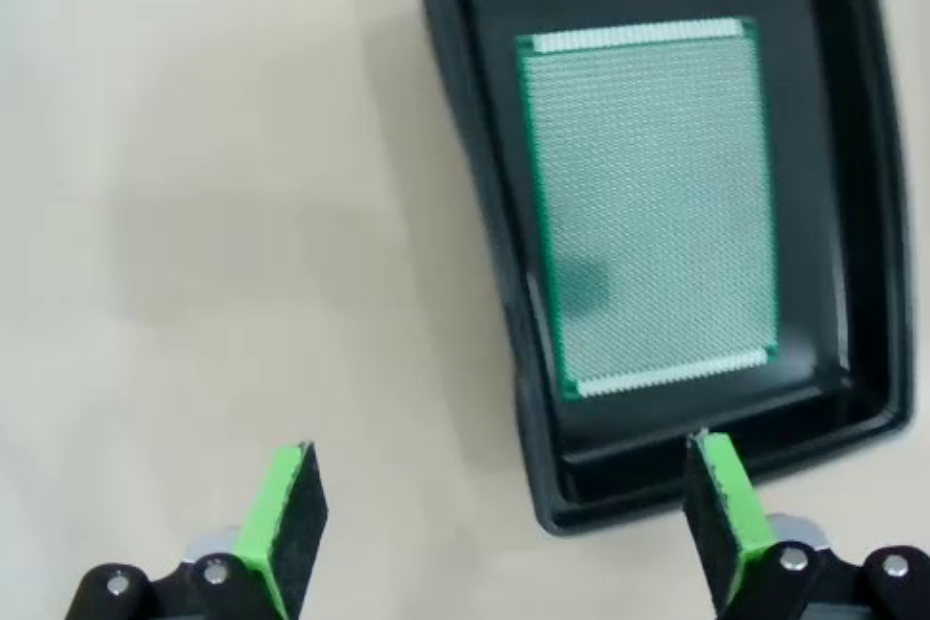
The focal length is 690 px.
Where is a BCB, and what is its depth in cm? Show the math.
Location: (651, 205)
Edges: (634, 25), (676, 382)
Span in pixels = √((676 − 634)² + (382 − 25)²) = 359 px
Physical span ≈ 12.2 cm
Distance from the camera = focal length × physical span ÷ span in pixels = 690 × 12.2 ÷ 359 = 23.4 cm
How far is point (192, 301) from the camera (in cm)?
21.5
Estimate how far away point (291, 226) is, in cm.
21.3
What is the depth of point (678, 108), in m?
0.22
